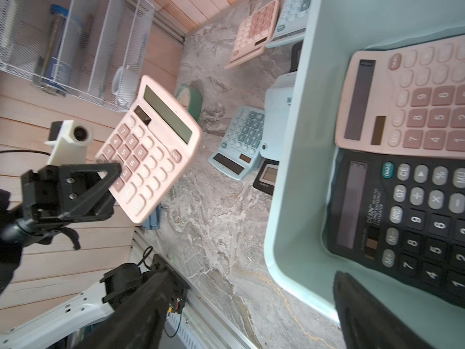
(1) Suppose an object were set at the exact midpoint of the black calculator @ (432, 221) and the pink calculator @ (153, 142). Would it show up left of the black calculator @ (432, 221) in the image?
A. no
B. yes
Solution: B. yes
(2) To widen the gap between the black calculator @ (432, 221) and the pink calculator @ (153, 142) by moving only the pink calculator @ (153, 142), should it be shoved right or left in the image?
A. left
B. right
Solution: A. left
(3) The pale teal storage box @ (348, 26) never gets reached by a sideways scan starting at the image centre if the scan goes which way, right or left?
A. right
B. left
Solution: B. left
